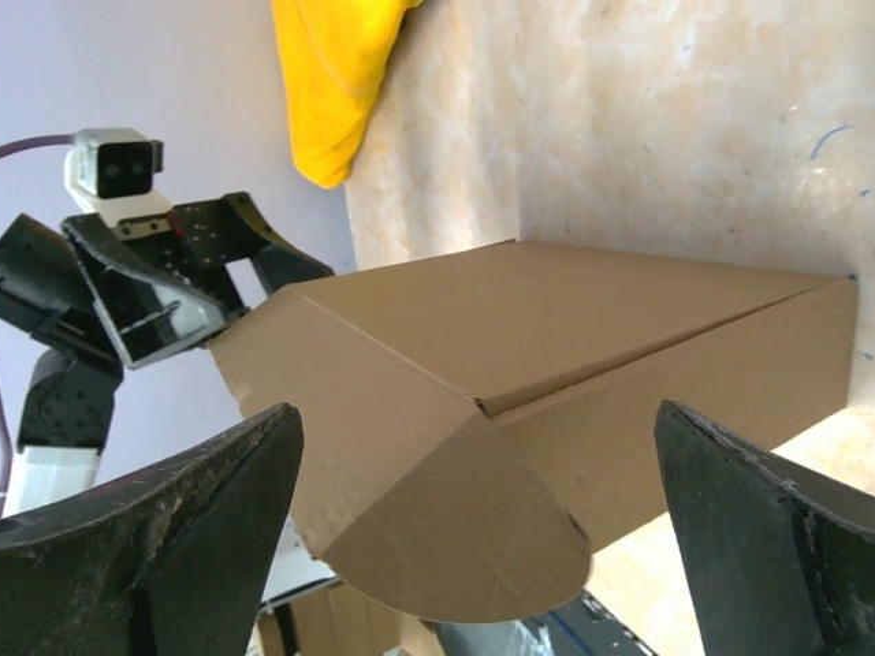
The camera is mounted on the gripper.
What's the depth to the box at pixel <475, 368>? Round it. Tell me briefly.
=> It's about 7 inches away.
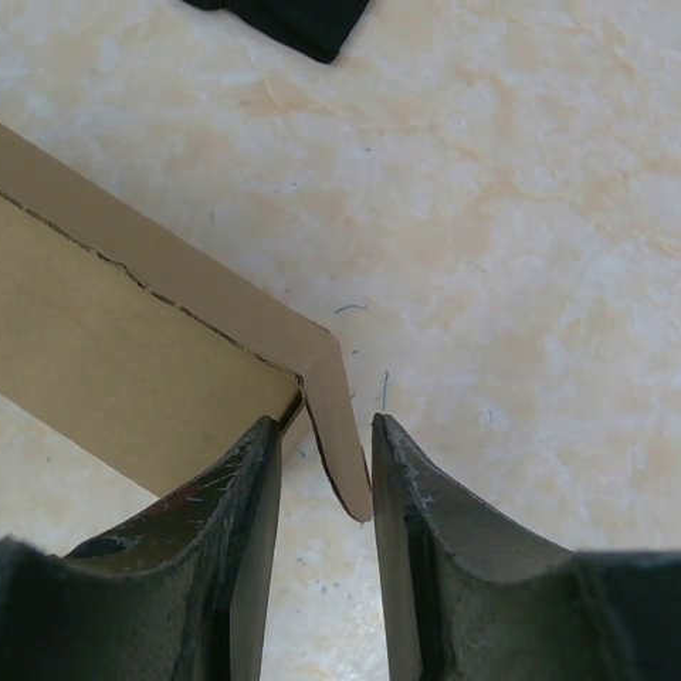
What's the depth to the cardboard at pixel <84, 312>? Round it. Tell me briefly.
=> It's about 7 inches away.
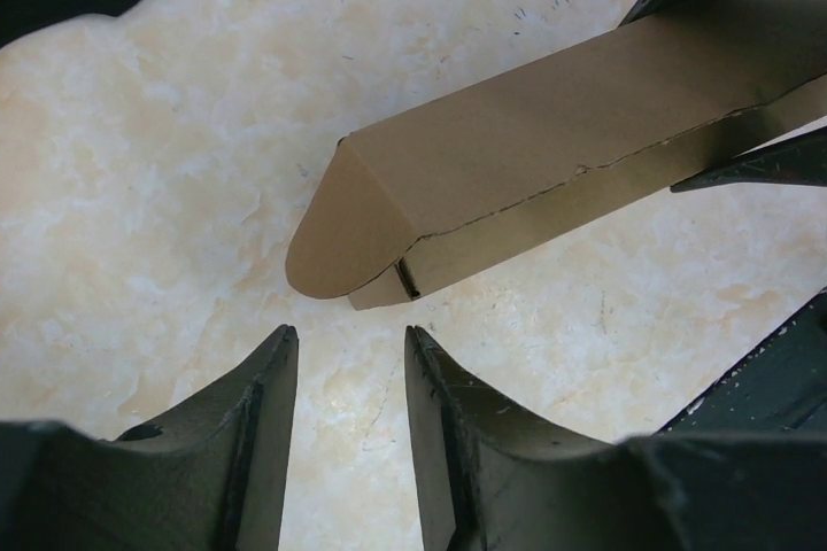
What's the depth to the cardboard at pixel <469, 178>? Round it. Tell me briefly.
=> It's about 6 inches away.
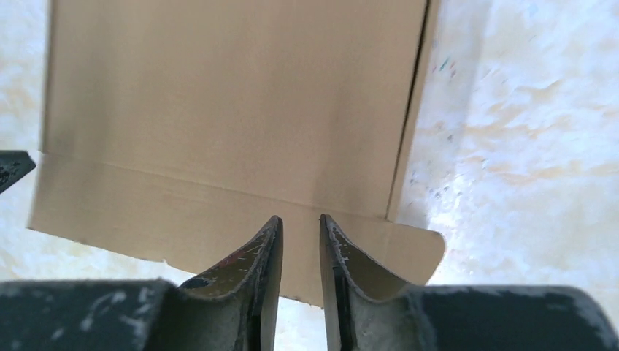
What's the depth to the cardboard at pixel <226, 122>? Round it. Tell me briefly.
=> It's about 8 inches away.
